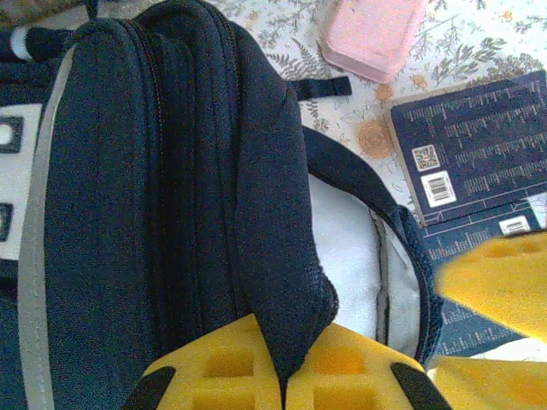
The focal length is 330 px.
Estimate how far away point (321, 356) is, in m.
0.07
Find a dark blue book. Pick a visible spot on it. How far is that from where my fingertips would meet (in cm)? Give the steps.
Where the fingertips would meet: at (282, 327), depth ≈ 9.4 cm
Dark blue book: at (472, 144), depth ≈ 35.2 cm
Ahead = object depth − fingertip depth = 35.2 − 9.4 = 25.8 cm
Right of the fingertips ≈ 20.7 cm
Down from the fingertips ≈ -9.9 cm
Straight-line distance = √(ahead² + right² + down²) = √(25.8² + 20.7² + (-9.9)²) = 34.5 cm
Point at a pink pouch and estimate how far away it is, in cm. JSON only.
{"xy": [369, 40], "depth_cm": 34.7}
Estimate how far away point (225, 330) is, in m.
0.08
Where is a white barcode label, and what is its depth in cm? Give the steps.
Position in the image: (438, 185)
Edges: (433, 173), (443, 204)
Size in pixels = √((443 − 433)² + (204 − 173)²) = 33 px
Real size ≈ 3.3 cm
Distance = focal length × real size / size in pixels = 330 × 3.3 / 33 = 33.0 cm
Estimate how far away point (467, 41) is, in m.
0.39
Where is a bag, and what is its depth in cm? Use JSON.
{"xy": [147, 114], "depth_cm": 11.4}
